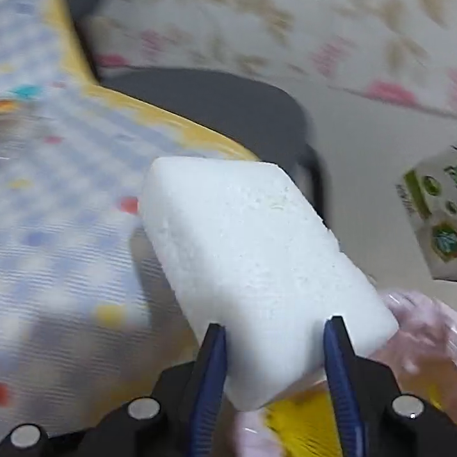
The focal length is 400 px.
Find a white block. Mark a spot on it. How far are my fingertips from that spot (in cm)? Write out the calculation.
Where the fingertips would meet: at (272, 342), depth ≈ 13.1 cm
White block: at (248, 256), depth ≈ 14.5 cm
Ahead = object depth − fingertip depth = 14.5 − 13.1 = 1.4 cm
Right of the fingertips ≈ -0.9 cm
Down from the fingertips ≈ -2.9 cm
Total distance = √(ahead² + right² + down²) = √(1.4² + (-0.9)² + (-2.9)²) = 3.3 cm
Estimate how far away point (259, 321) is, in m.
0.126
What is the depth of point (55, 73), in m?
0.427
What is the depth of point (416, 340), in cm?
43.6
